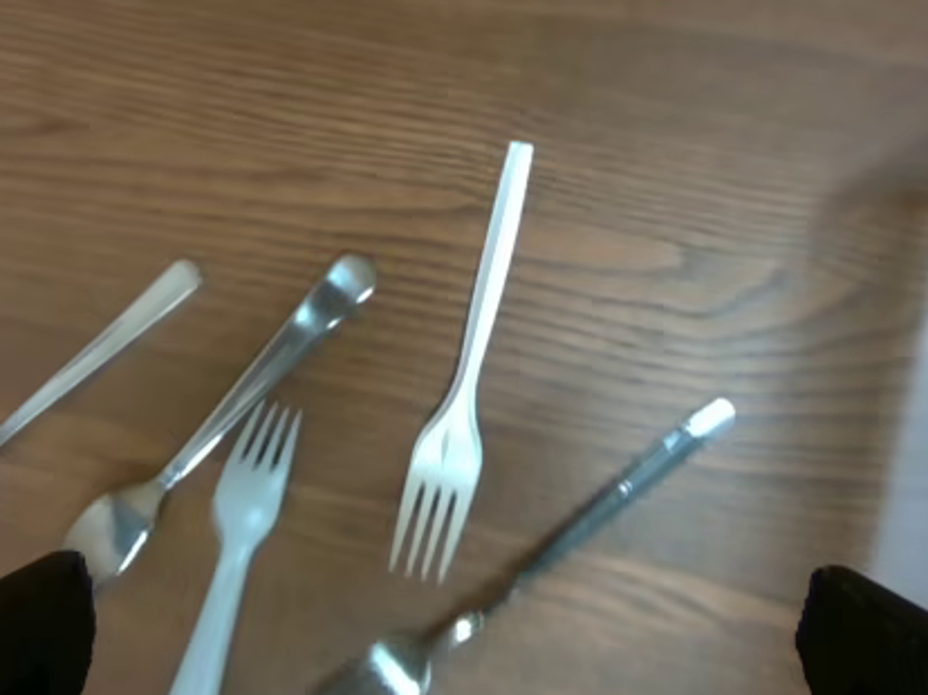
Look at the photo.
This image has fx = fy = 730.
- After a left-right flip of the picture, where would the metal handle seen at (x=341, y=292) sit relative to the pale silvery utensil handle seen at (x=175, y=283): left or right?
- left
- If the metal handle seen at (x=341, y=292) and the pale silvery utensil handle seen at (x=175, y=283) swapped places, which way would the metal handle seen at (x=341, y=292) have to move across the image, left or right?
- left
